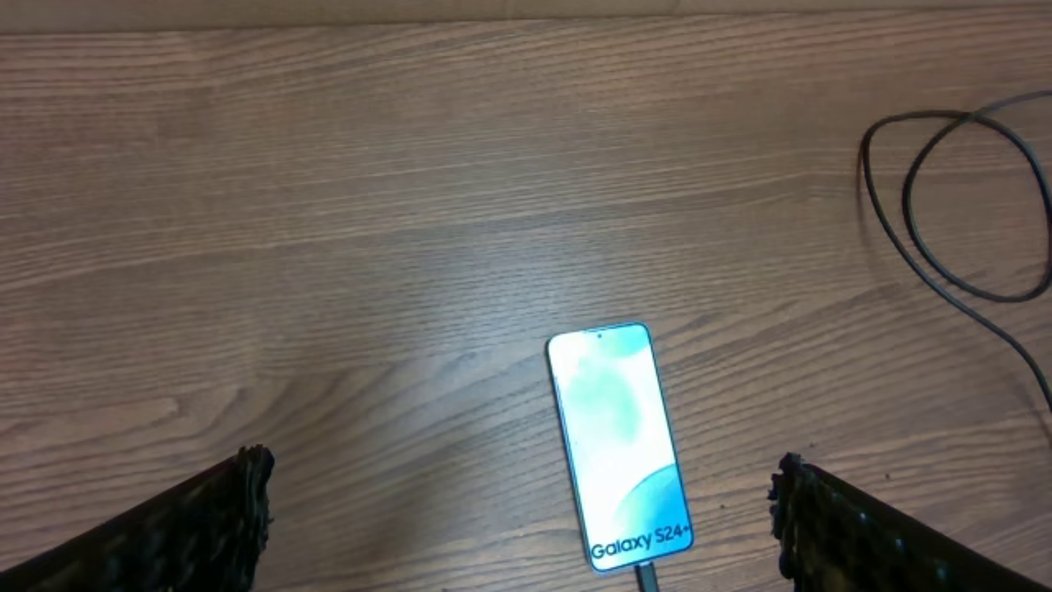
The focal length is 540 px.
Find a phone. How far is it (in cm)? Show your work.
Pixel: (627, 477)
Opposite edges: (567, 455), (671, 435)
Apparent size = sqrt((671 - 567)^2 + (455 - 435)^2) = 106 px
Physical size ≈ 7.5 cm
Distance = focal length * physical size / apparent size = 540 * 7.5 / 106 = 38.2 cm
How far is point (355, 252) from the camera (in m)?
0.36
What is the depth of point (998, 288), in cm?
45.7
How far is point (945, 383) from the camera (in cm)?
42.9
